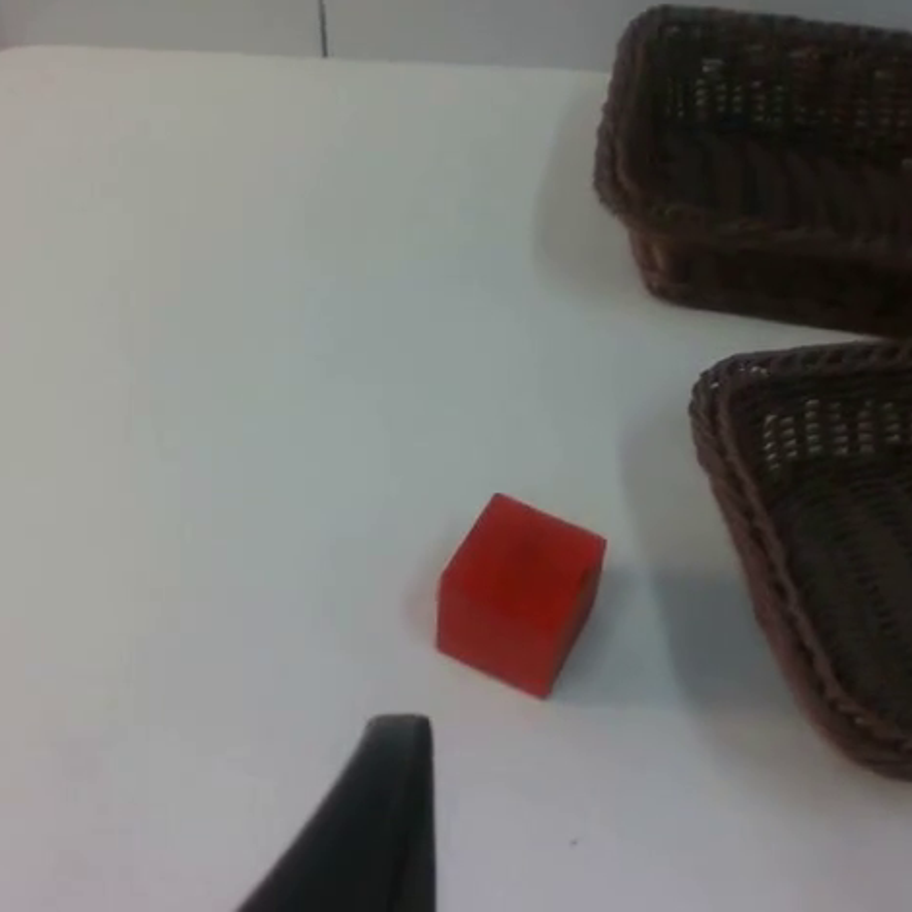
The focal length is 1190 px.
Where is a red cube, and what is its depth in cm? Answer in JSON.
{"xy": [519, 586], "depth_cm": 43.8}
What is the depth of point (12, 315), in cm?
58.8
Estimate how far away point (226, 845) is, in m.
0.42
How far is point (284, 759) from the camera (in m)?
0.44
